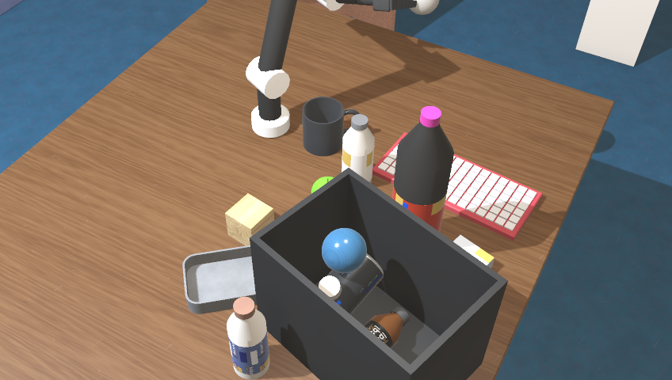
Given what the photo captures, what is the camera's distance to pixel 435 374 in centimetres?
97.4

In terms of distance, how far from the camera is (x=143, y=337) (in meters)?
1.172

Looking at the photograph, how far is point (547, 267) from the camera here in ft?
6.782

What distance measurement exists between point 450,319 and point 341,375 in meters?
0.196

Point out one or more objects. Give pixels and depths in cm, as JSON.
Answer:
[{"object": "bottle", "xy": [424, 169], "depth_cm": 110.9}]

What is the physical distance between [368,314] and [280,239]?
22.8 centimetres

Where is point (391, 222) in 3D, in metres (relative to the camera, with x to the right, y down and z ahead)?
(0.084, 0.050, 1.105)

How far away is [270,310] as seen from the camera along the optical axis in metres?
1.123

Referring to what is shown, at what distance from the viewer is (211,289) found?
123.4cm

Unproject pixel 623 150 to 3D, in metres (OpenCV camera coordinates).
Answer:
(0.939, -0.131, 2.400)

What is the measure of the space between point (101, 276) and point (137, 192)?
7.77 inches

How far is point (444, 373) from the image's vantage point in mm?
1006

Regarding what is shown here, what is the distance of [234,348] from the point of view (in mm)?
1071

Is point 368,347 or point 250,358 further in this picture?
point 250,358

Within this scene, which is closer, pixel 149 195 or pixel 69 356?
pixel 69 356

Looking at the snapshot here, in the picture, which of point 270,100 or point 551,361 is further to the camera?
point 551,361

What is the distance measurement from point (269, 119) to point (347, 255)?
1.669 feet

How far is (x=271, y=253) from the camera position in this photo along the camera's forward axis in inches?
39.91
